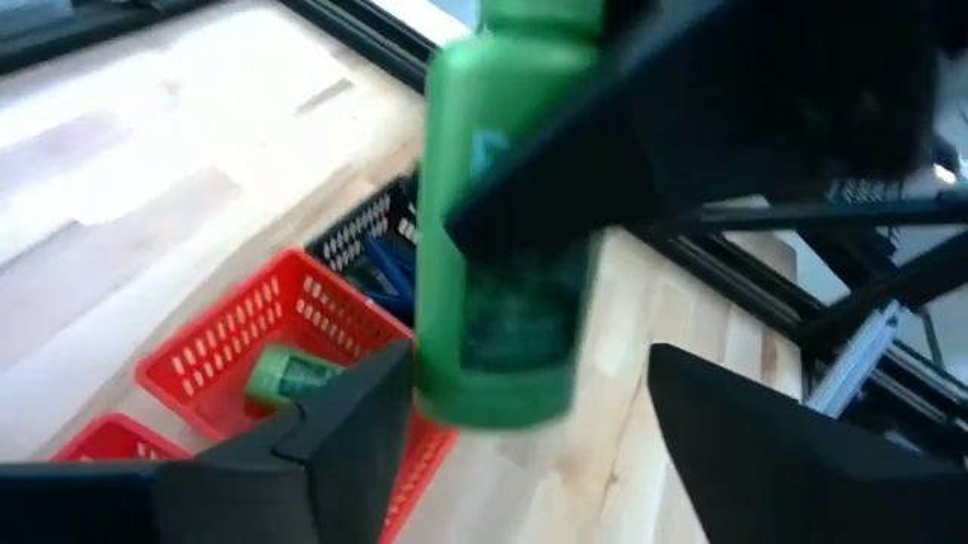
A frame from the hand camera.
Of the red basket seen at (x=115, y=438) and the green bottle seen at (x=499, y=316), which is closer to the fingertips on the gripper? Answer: the green bottle
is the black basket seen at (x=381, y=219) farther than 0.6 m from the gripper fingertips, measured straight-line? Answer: no
